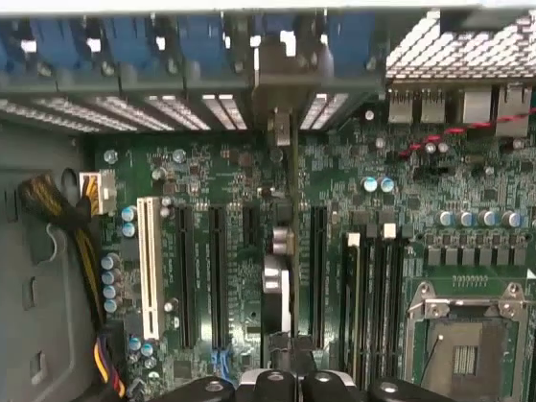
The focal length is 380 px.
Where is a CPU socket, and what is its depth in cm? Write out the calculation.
Location: (464, 350)
Endpoints: (404, 345), (523, 350)
Apparent span = sqrt((523 - 404)^2 + (350 - 345)^2) = 119 px
Real span: about 7.6 cm
Depth = focal length * real span / apparent span = 380 * 7.6 / 119 = 24.3 cm
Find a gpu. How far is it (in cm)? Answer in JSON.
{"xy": [281, 278], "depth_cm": 16.2}
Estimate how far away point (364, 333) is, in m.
0.24
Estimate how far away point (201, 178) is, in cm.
23.0
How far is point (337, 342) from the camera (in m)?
0.24
